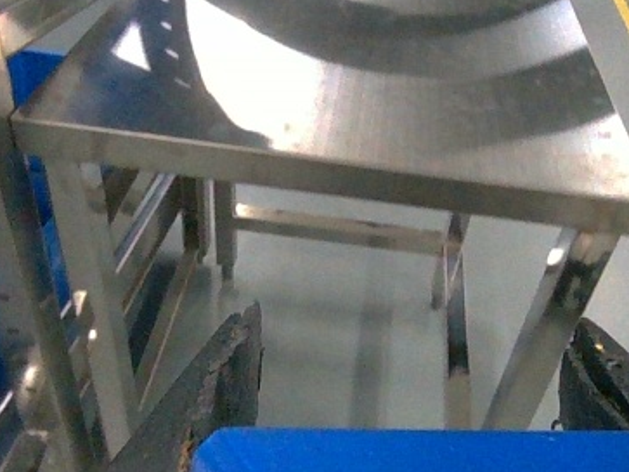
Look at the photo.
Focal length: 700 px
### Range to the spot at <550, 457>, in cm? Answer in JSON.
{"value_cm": 7.0}

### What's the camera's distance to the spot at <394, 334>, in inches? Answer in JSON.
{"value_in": 58.3}

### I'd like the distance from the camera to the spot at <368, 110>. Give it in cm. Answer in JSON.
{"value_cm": 64.9}

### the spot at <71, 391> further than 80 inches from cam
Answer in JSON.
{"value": false}

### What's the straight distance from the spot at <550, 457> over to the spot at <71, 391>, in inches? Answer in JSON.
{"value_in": 33.2}

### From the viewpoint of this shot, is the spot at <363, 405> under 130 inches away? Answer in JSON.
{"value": true}

